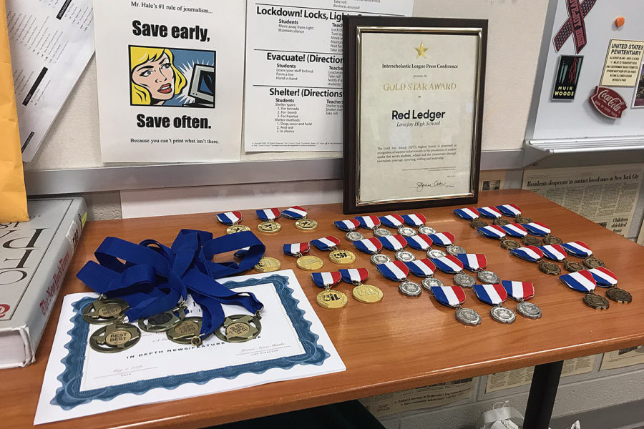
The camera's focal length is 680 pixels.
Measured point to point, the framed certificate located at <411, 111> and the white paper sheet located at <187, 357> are 52.1 cm apart.
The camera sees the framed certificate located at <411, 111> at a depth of 100.5 cm.
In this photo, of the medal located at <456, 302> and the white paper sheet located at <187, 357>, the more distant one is the medal.
